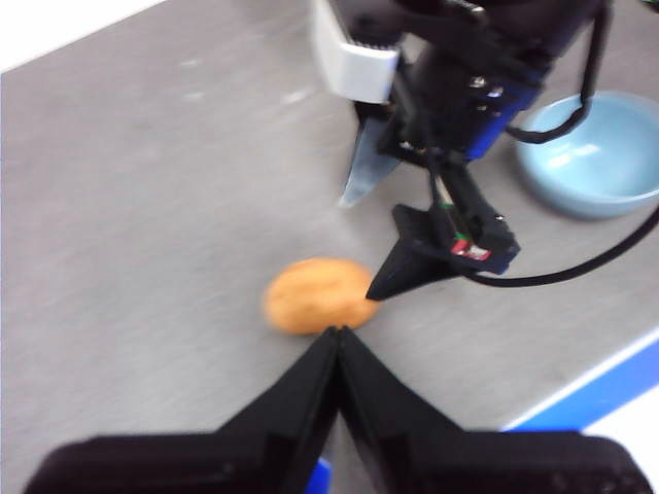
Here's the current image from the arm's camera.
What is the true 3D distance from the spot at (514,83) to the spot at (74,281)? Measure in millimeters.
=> 442mm
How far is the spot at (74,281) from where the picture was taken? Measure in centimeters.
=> 47.5cm
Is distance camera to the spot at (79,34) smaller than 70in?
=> yes
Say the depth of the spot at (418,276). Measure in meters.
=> 0.292m
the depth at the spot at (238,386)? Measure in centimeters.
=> 38.9cm
